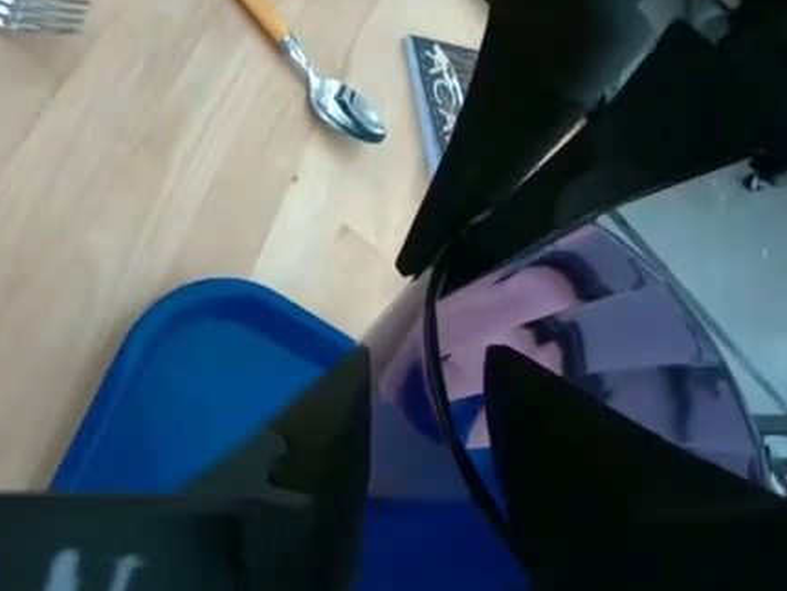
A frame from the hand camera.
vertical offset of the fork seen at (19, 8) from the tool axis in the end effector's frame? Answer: You'd move 75 millimetres up.
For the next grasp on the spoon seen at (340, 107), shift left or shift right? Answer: That's left.
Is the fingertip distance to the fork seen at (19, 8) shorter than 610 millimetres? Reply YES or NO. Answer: YES
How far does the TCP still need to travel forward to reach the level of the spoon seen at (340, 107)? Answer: The spoon seen at (340, 107): 325 millimetres.
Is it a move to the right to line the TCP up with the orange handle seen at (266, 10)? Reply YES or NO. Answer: NO
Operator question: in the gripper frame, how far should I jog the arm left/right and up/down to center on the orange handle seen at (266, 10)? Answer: Move 76 millimetres left and 78 millimetres up.
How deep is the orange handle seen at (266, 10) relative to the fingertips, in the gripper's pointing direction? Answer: 325 millimetres along the approach axis.
